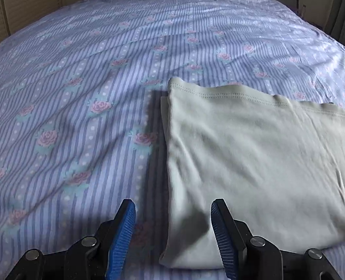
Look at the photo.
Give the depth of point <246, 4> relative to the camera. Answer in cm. 94.8
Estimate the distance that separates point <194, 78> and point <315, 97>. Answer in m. 0.193
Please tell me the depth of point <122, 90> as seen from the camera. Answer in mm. 217
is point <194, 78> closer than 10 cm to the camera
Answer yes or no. no
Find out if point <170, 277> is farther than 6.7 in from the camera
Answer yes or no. no
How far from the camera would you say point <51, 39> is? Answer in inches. 14.0
